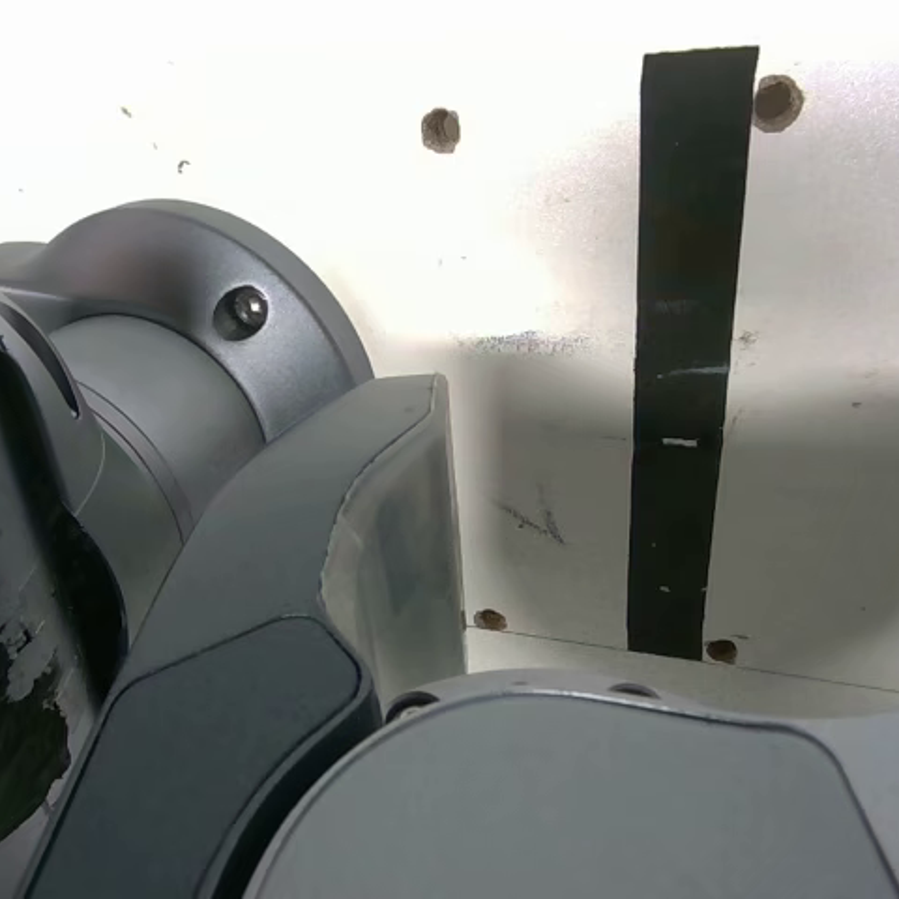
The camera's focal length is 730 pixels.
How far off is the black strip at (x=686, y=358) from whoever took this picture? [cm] 16 cm.
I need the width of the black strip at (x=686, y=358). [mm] 20 mm.
